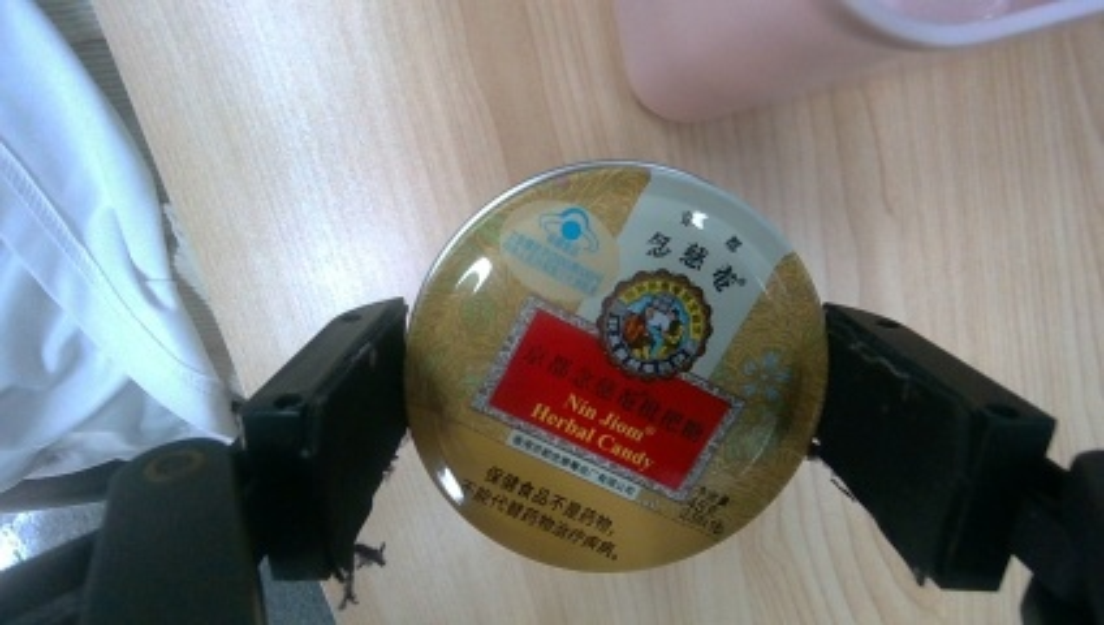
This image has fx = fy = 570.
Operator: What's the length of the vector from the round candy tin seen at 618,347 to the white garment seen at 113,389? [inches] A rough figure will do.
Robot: Estimated: 11 in.
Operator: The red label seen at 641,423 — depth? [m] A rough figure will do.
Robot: It's about 0.09 m away.
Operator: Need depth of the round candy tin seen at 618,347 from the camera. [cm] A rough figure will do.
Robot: I'd estimate 8 cm.
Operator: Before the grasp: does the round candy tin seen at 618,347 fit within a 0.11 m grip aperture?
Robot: yes
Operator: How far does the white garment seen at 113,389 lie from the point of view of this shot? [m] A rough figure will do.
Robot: 0.26 m or so.
